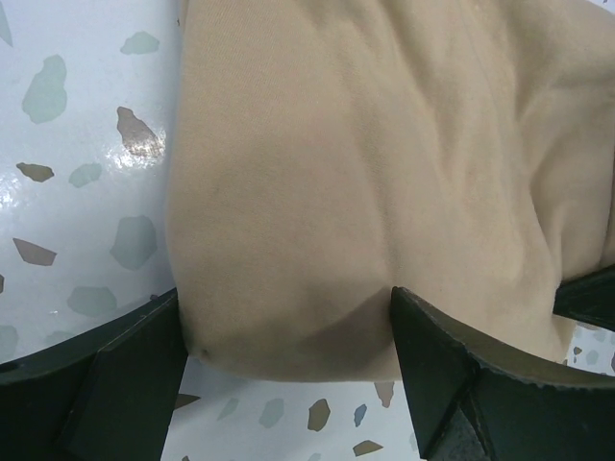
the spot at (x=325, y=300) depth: 0.142 metres
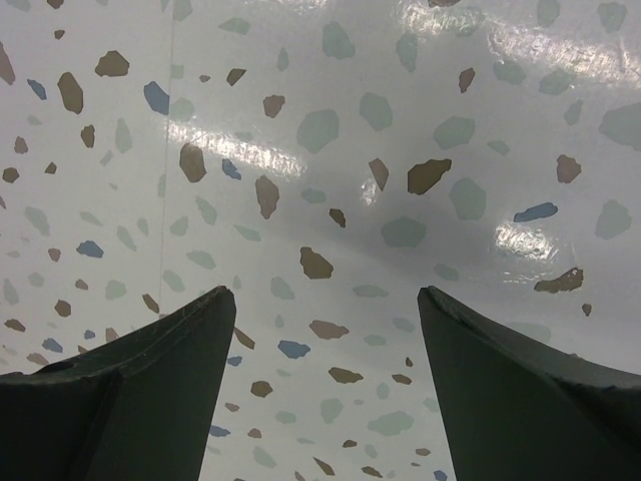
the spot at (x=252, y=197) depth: 0.190 metres
